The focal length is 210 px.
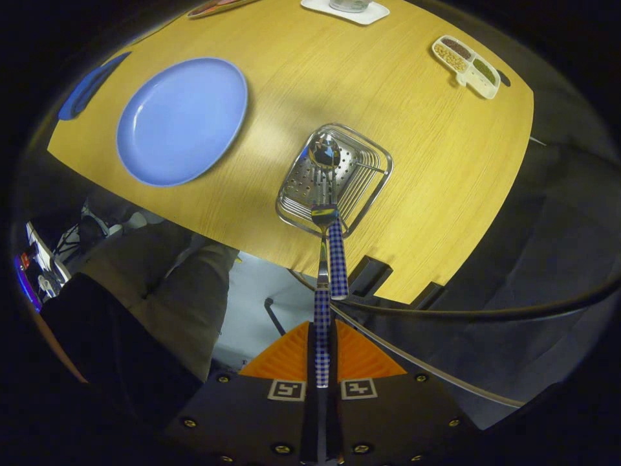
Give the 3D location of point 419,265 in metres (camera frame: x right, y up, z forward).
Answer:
(0.192, -0.065, 0.335)

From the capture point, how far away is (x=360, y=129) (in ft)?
0.763

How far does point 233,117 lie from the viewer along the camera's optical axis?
20.4 centimetres

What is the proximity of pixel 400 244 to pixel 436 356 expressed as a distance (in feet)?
1.642

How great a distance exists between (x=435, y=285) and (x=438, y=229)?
13.4 centimetres

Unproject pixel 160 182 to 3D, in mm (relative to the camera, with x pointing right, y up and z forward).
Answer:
(-204, 80, 226)

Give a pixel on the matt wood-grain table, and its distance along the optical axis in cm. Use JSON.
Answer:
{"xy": [422, 168], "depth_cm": 25.8}

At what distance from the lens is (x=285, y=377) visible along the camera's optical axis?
0.238 feet

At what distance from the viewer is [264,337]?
1.340 metres

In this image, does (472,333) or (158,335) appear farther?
(472,333)

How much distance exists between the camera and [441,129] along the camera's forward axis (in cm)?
22.9

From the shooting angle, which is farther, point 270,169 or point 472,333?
point 472,333

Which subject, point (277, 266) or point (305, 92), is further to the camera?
point (277, 266)

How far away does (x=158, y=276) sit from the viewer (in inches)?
14.95

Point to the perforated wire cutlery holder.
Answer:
[334, 178]

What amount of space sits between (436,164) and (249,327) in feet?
4.841

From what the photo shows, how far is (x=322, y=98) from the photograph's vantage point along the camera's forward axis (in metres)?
0.212

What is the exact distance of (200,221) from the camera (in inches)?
10.88

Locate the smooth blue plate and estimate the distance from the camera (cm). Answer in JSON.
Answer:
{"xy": [182, 120], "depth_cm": 20.1}

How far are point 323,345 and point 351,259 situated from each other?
0.216 meters
